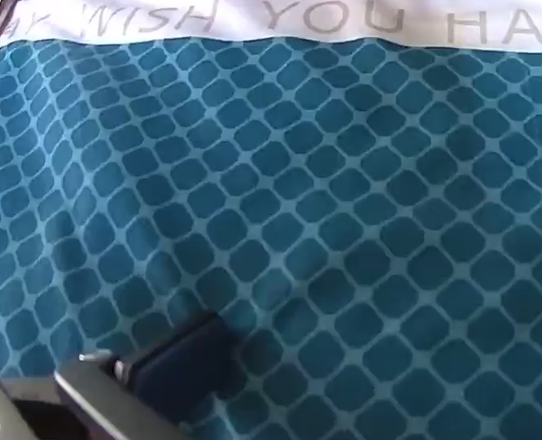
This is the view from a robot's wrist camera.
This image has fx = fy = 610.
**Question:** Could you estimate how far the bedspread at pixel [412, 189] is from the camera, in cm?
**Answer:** About 17.6 cm.

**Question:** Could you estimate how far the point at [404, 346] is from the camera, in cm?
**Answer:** About 15.2 cm.

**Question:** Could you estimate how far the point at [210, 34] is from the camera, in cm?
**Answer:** About 23.1 cm.

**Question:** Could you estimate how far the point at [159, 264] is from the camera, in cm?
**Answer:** About 17.5 cm.

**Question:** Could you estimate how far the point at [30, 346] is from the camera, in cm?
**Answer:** About 17.1 cm.

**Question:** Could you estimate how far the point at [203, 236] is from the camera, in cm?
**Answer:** About 18.0 cm.

